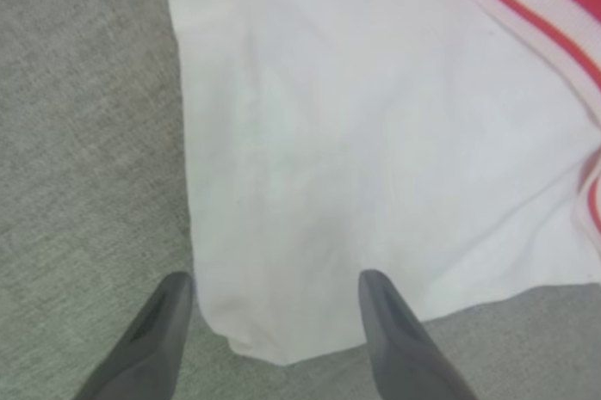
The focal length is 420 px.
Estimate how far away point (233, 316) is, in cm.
12.1
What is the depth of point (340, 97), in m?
0.114
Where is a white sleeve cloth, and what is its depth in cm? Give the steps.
Pixel: (392, 138)
Edges: (186, 164), (596, 127)
Span in pixels = √((596 − 186)² + (164 − 127)²) = 412 px
True span ≈ 12.5 cm
Distance = focal length × true span ÷ span in pixels = 420 × 12.5 ÷ 412 = 12.7 cm
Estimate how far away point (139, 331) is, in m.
0.084
